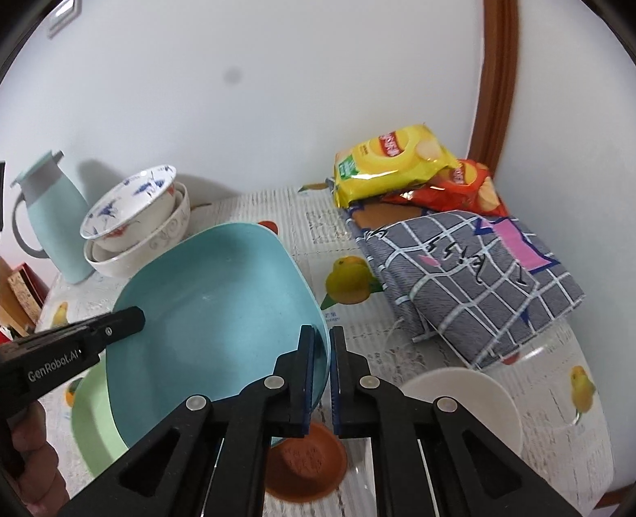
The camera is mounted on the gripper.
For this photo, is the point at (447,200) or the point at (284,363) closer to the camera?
The closer one is the point at (284,363).
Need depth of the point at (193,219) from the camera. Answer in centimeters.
The point at (193,219) sits about 39.0 centimetres away.
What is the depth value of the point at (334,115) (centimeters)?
Approximately 37.8 centimetres.
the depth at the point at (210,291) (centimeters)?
15.8 centimetres from the camera.
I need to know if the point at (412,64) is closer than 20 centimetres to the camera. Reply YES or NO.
NO
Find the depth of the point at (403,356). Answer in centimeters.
Approximately 21.1 centimetres.
